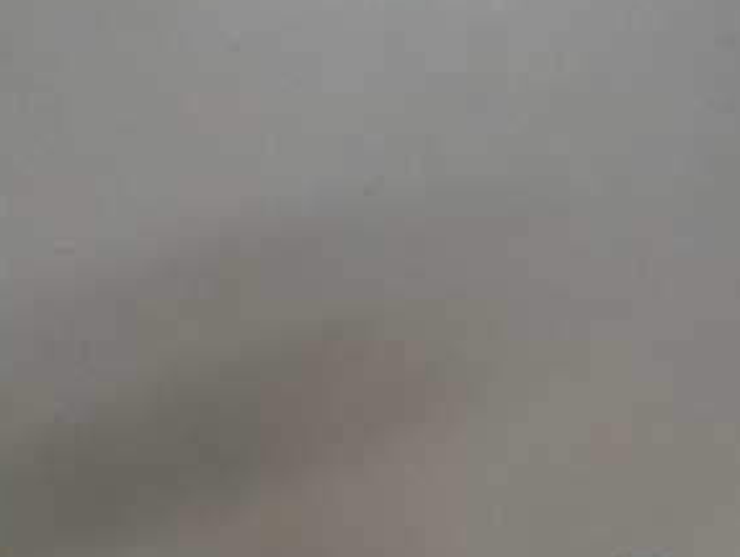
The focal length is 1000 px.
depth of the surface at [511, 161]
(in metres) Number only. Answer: 0.651
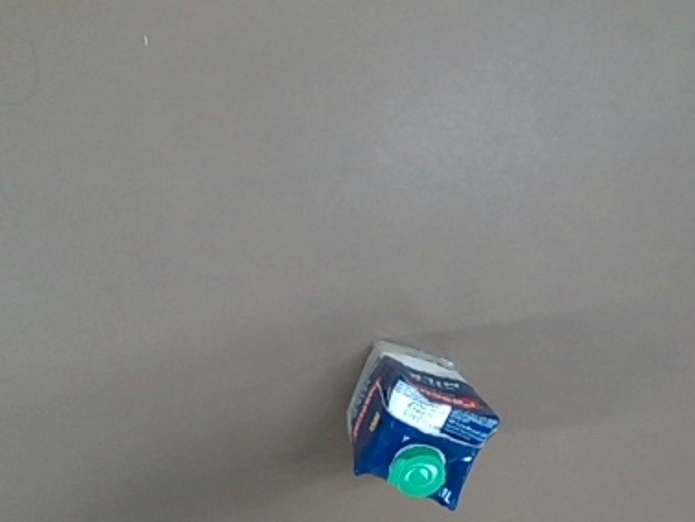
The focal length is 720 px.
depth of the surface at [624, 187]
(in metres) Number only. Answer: 0.601
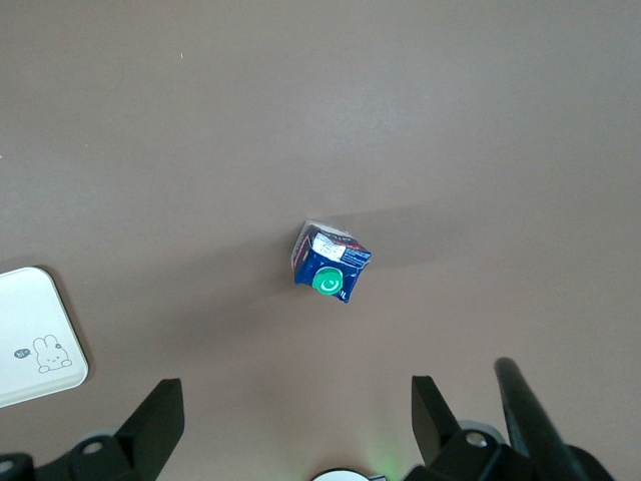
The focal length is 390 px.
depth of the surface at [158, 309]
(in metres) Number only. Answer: 0.655
